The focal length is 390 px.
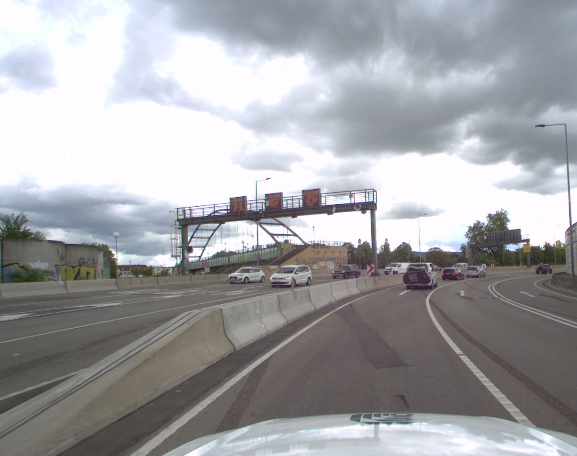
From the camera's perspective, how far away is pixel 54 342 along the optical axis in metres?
9.84

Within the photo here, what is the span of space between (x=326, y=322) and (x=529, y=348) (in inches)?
222

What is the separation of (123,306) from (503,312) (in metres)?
15.4

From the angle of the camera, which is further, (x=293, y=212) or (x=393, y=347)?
(x=293, y=212)

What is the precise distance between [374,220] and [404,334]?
21.8 metres

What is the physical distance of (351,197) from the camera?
3038 centimetres

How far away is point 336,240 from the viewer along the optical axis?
60.7 m

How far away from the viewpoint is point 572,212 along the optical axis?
942 inches

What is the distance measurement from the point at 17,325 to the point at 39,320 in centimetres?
95

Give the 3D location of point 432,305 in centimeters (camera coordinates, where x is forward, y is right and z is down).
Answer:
(1467, 590, 307)

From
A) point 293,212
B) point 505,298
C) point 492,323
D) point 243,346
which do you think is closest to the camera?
point 243,346

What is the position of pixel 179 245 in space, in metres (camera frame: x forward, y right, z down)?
(38.20, -9.31, 1.73)

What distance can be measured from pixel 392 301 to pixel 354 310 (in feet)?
11.7

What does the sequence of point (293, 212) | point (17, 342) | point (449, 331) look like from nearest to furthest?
point (449, 331) < point (17, 342) < point (293, 212)

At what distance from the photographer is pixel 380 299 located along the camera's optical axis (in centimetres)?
1819

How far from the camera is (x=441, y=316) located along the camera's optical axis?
1136 cm

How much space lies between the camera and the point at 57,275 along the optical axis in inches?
1074

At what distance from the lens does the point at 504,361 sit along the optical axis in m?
5.54

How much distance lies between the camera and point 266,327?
30.8 ft

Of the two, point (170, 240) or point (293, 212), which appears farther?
point (170, 240)

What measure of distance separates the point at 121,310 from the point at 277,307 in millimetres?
8628

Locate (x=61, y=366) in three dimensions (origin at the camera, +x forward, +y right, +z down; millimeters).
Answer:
(7289, -3642, 2315)

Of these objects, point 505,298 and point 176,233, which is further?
point 176,233
